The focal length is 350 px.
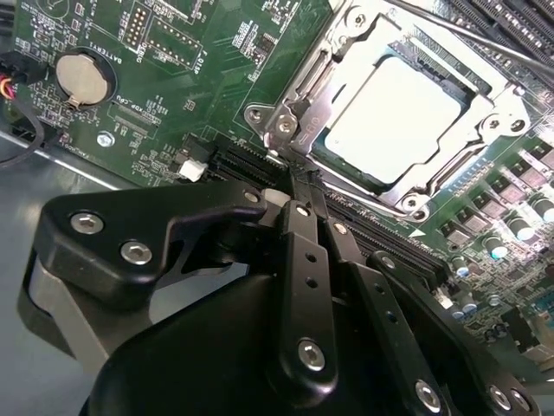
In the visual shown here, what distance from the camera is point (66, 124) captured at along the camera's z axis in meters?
0.15

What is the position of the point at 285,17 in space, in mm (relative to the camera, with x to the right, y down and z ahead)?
(4, -68, 123)

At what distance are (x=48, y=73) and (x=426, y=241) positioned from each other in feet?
0.63

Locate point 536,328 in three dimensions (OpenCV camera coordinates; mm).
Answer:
(153, 72, 200)

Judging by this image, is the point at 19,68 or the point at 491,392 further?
the point at 19,68

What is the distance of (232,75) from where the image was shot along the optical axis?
0.447ft

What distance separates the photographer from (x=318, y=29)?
125mm

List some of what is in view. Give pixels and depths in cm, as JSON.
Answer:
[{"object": "cpu", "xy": [393, 117], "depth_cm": 13.4}, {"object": "thin metal lever", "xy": [434, 17], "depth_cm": 11.9}, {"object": "round coin battery", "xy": [80, 78], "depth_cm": 13.4}, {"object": "green board", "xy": [174, 103], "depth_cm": 14.4}, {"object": "cover", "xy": [486, 117], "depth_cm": 13.5}]

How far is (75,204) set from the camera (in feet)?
0.24

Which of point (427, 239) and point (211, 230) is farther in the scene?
point (427, 239)

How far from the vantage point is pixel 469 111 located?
0.433ft

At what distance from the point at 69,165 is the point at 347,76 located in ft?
0.42

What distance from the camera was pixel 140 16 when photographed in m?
0.13

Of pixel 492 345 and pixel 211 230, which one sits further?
pixel 492 345

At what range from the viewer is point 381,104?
0.432 ft

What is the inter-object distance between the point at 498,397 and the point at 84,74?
0.546 feet

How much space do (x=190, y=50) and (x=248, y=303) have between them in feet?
0.33

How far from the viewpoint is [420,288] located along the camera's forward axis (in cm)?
11.0
